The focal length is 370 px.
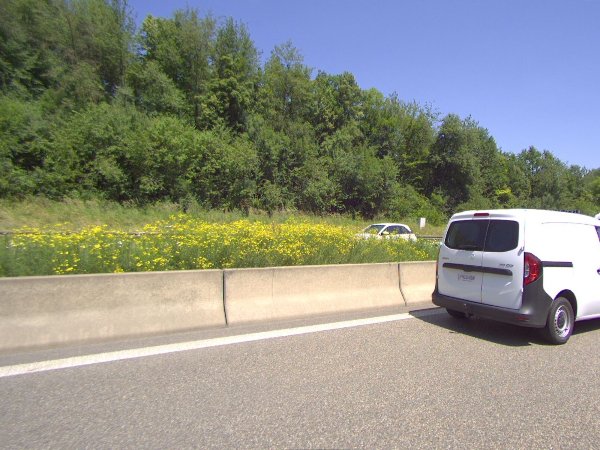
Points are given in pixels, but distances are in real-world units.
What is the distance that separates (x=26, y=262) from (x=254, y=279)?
3.21 metres

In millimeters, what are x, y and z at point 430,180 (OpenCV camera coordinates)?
(18458, -5991, 51303)

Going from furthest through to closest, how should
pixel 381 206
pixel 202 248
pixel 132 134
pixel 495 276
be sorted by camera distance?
pixel 381 206 → pixel 132 134 → pixel 202 248 → pixel 495 276

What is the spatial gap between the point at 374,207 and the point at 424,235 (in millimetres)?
36016

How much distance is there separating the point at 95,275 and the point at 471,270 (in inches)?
186

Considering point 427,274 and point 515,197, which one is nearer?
point 427,274

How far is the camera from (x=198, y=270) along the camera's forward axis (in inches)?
217

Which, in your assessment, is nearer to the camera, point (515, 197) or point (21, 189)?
point (21, 189)

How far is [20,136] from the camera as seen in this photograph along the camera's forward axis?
27971 millimetres

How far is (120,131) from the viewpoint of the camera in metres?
28.0

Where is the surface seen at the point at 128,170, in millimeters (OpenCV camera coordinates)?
(-13239, -4092, 29496)

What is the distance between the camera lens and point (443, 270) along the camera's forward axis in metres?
4.64

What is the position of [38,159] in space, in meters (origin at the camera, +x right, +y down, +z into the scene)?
(-19.69, -4.73, 29.22)

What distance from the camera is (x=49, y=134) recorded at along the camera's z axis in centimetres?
2779

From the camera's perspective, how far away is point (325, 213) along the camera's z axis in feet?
122

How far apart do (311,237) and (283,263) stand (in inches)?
36.0

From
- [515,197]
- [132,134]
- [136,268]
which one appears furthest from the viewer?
[515,197]

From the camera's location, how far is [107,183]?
2978 centimetres

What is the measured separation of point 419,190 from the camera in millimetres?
51189

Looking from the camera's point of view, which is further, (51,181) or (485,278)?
(51,181)

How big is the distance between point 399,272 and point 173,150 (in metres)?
27.5

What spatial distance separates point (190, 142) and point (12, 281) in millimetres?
31277

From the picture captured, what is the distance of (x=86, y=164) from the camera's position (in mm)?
27945
